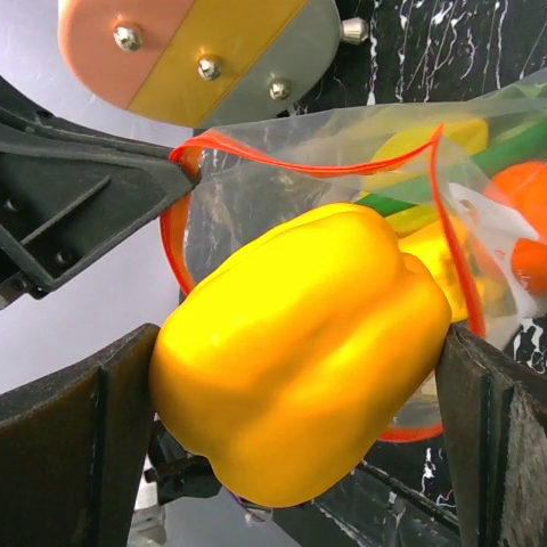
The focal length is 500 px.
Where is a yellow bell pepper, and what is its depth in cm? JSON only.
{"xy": [299, 350], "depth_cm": 12.1}
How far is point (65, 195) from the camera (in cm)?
21.2
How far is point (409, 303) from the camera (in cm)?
13.0
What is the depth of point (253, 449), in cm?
12.3
